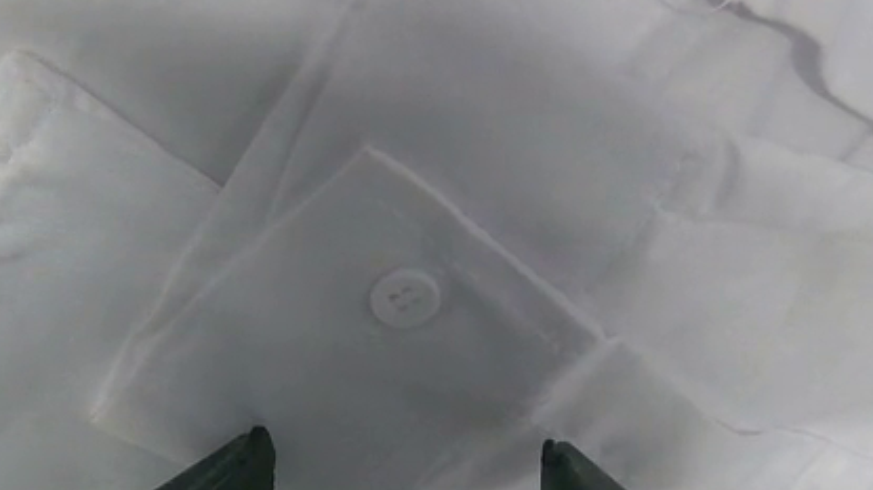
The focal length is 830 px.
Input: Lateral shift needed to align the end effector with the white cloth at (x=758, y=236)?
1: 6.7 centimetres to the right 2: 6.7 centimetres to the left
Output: 1
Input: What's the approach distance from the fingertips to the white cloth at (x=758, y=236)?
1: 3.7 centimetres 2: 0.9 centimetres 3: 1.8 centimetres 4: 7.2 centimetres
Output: 1
